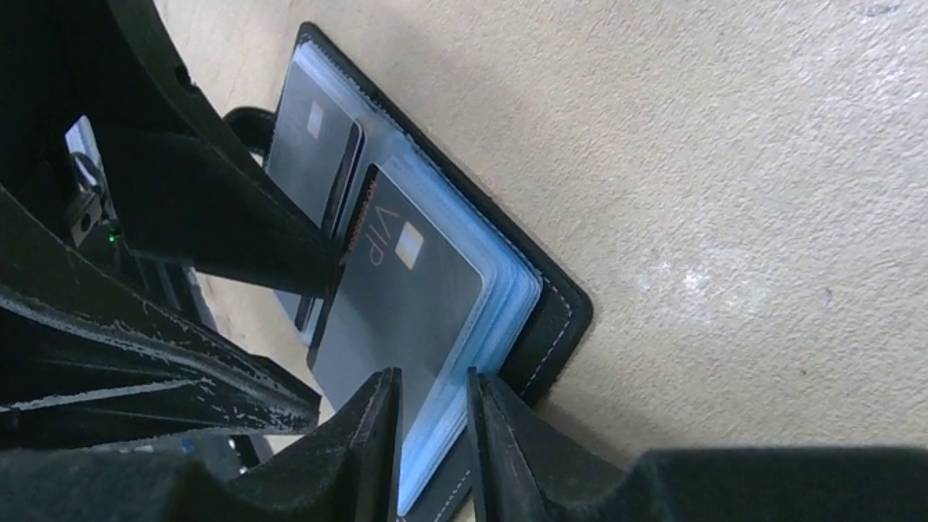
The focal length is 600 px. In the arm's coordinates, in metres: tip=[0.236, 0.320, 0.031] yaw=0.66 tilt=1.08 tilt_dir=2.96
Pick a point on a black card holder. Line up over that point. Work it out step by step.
Black card holder: pixel (560, 317)
Where the gripper would land: (462, 351)
Gap right in the image ≈ 0.025 m
Gap up in the image ≈ 0.011 m
Image right, in the arm's axes = (cos(yaw), sin(yaw)) = (cos(0.66), sin(0.66)) = (0.790, 0.613)
Image up, in the arm's axes = (-sin(yaw), cos(yaw)) = (-0.613, 0.790)
Move = gap right × image right + gap up × image up = 0.025 × (0.790, 0.613) + 0.011 × (-0.613, 0.790) = (0.013, 0.024) m
Target = tip + move = (0.236, 0.320) + (0.013, 0.024) = (0.249, 0.344) m
Length of the move = √(0.013² + 0.024²) = 0.027 m
Lined up before moving (within 0.02 m)? 0.027 ≥ 0.02, so no
